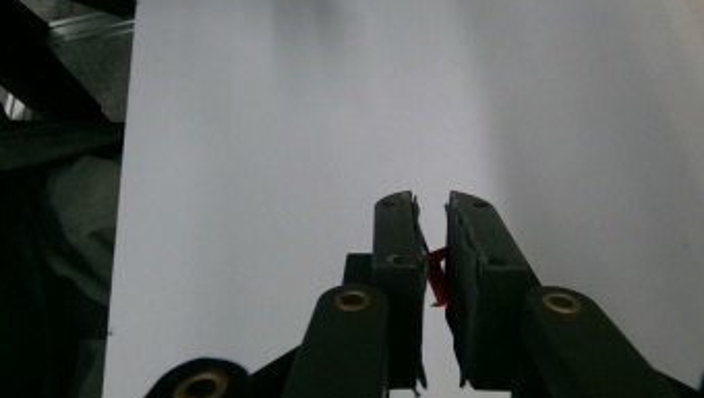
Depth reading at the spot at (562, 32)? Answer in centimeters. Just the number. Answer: 21.8
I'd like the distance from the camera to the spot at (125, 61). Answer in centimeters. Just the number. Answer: 119.5
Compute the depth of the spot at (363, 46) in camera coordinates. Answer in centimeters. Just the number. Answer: 24.4
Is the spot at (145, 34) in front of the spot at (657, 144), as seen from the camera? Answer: no
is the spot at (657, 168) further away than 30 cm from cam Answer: no
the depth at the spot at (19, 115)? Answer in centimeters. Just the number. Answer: 116.1
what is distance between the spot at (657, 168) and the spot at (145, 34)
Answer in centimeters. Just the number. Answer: 28.9
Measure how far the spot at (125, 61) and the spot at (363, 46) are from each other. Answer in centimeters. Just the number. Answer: 115.1
